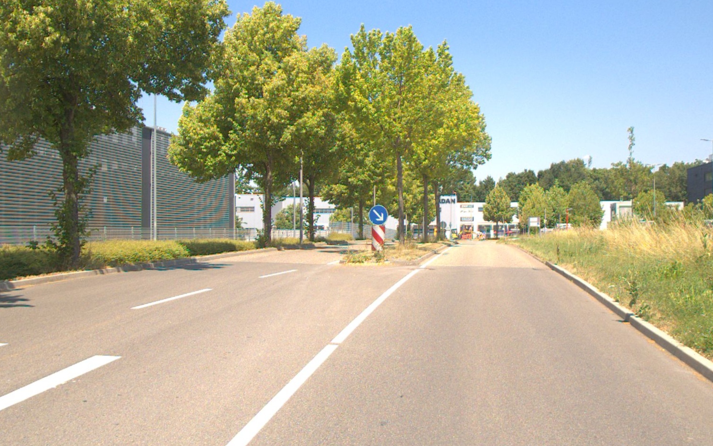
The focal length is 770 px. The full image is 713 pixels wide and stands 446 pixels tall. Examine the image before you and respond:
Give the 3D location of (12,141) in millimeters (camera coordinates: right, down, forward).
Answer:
(-7421, -1666, 16588)

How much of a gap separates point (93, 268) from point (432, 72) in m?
15.7

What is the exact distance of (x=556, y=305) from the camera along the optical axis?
12.9 meters

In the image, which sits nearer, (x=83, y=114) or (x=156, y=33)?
(x=156, y=33)

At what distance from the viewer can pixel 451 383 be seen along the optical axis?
270 inches

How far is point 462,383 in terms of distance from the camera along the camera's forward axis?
274 inches

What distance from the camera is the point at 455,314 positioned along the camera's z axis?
450 inches

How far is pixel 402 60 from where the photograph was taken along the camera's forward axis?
1150 inches

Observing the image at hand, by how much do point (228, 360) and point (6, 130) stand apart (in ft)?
38.1

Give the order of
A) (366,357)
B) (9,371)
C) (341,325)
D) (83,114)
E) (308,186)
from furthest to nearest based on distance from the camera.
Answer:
1. (308,186)
2. (83,114)
3. (341,325)
4. (366,357)
5. (9,371)

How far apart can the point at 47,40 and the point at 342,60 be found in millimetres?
16122

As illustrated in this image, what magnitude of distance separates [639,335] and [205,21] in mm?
12005

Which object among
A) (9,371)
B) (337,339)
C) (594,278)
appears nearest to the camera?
(9,371)

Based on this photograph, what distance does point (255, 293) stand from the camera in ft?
43.7

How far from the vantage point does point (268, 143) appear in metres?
31.1

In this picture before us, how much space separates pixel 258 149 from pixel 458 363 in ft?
85.0

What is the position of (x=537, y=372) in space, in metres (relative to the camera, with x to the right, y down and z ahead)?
(1.79, 1.41, 7.63)

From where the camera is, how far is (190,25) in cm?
1760

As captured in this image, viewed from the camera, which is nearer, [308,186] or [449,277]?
[449,277]

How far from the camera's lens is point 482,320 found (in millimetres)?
10954

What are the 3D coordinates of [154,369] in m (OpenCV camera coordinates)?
(-1.82, 1.25, 6.95)

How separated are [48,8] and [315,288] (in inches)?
284
